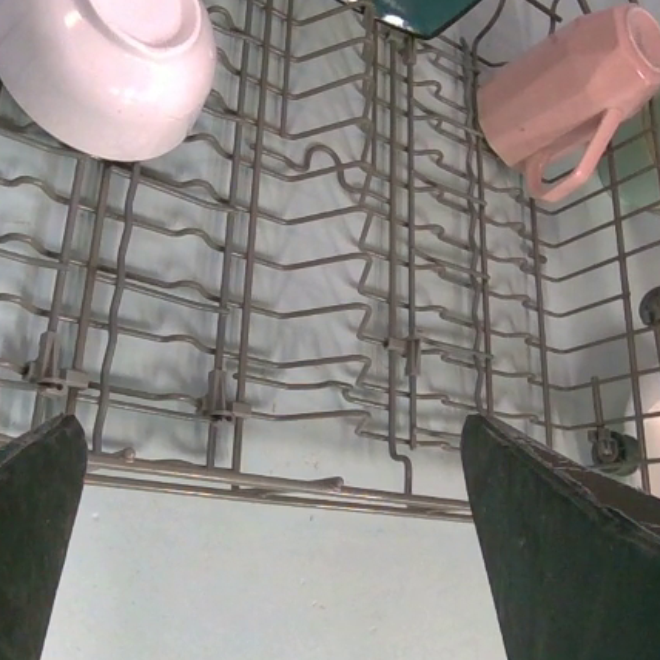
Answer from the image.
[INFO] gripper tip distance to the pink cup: 16.0 inches
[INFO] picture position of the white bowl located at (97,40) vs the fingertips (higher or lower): higher
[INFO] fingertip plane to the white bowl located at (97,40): 8.0 inches
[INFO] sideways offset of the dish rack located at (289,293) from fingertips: 0.4 inches right
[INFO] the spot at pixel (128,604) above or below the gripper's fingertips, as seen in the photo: below
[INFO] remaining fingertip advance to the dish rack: 7.3 inches
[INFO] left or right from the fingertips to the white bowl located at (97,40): left
